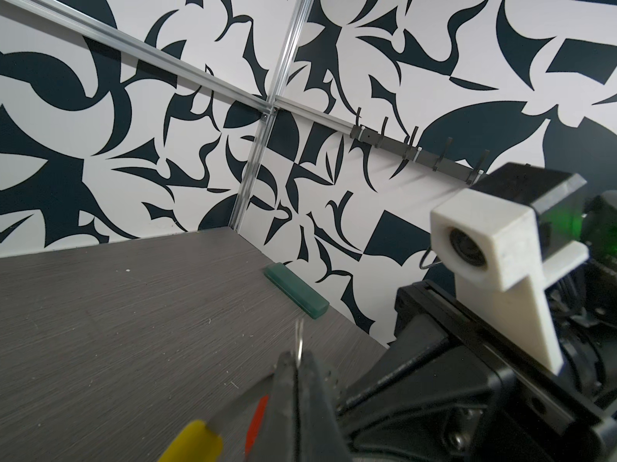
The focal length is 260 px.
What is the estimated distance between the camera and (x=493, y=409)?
5.00 inches

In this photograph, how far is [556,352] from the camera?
0.404ft

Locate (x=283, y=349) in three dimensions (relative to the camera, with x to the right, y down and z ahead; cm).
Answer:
(-5.3, 22.8, 54.2)

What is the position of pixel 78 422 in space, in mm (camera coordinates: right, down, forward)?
(-277, 215, 304)

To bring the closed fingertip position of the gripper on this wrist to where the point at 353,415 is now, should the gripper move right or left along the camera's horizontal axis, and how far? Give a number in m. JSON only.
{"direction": "right", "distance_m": 0.027}

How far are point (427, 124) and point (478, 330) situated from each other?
0.626 m

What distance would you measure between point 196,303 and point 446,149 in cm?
65.3

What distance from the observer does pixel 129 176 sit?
592 millimetres

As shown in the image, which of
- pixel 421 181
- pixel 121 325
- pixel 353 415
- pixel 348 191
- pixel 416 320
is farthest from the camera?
pixel 348 191

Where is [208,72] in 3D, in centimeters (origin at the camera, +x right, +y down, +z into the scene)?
(-25.6, -38.0, 63.3)

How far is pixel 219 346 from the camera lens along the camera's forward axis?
478 millimetres

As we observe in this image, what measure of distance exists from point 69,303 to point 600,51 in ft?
3.495

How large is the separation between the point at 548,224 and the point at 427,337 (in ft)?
0.243

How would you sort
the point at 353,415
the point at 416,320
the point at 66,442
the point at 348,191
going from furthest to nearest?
1. the point at 348,191
2. the point at 66,442
3. the point at 416,320
4. the point at 353,415

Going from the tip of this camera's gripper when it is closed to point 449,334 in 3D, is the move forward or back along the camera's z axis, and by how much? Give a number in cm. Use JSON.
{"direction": "forward", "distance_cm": 4.9}

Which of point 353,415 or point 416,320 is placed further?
point 416,320

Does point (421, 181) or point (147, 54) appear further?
point (421, 181)

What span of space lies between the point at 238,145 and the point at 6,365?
0.688 m

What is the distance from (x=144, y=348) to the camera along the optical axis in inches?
16.31

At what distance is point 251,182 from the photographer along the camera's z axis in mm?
922

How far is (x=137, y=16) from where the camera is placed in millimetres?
467

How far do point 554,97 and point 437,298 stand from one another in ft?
2.113

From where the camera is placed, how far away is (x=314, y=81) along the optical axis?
2.578 feet

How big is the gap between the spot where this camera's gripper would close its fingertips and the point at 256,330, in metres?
0.491

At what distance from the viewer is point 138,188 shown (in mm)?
621

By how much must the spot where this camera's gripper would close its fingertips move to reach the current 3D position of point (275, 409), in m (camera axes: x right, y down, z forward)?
(-0.003, -0.005, -0.028)

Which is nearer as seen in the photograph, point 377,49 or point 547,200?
point 547,200
